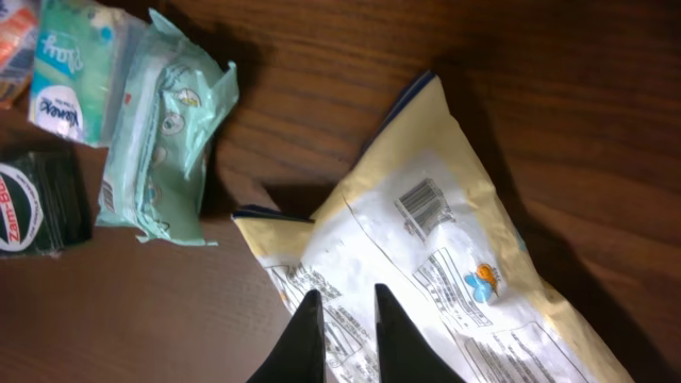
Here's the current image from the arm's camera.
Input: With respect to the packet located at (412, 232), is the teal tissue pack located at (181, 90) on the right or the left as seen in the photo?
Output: left
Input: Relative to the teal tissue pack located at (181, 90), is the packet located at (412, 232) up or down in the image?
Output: down
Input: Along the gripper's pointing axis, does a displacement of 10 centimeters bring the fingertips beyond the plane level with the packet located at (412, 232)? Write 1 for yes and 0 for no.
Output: 1
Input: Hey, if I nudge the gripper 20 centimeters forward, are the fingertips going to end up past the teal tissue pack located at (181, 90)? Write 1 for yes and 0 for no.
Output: 1
